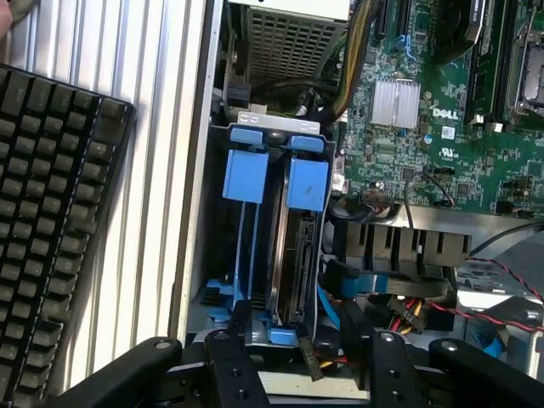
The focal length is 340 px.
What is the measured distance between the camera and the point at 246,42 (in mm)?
203

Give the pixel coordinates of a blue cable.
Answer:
(363, 284)

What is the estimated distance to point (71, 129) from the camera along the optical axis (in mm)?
293

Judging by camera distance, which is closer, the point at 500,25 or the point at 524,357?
the point at 524,357

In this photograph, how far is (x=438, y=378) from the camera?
0.093 meters

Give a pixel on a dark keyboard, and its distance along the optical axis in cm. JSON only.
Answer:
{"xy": [51, 239], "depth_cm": 29.9}

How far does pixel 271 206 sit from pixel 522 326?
0.157 m

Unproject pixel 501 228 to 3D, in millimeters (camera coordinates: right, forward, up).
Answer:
(239, 345, -21)

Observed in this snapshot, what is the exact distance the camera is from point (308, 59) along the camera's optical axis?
8.66 inches

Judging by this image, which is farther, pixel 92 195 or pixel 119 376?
pixel 92 195

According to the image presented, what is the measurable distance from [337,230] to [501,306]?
11.8 cm

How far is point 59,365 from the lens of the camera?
12.64 inches

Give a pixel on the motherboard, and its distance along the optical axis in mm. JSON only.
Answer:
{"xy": [442, 127], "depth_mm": 330}

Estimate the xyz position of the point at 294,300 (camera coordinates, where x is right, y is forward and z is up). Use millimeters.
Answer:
(13, 191, -53)

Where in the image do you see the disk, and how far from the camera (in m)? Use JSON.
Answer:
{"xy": [295, 264], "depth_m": 0.190}

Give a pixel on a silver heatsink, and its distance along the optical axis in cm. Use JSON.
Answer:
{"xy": [397, 104], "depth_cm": 31.5}

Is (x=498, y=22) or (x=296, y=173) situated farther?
(x=498, y=22)

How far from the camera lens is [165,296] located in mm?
340

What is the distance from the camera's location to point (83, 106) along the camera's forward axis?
29.0 centimetres

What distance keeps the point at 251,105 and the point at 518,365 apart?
23.4cm

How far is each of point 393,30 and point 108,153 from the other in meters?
0.295

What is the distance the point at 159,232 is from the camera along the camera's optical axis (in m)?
0.336
